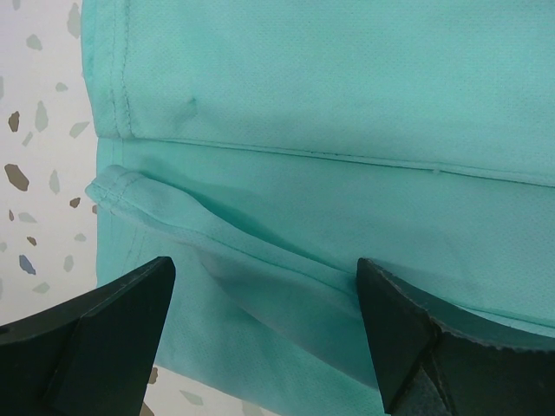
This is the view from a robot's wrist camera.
Q: Find the distance between pixel (354,255) and the camera. Give it in inches. A rough figure will do. Return JSON.
A: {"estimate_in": 6}
Q: Camera distance of pixel (176,70), in inches? A rough figure will do. Return JSON.
A: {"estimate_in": 6}
Q: what depth is pixel (329,311) at
Give it in inches. A rough figure will do. Return JSON.
A: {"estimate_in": 6}
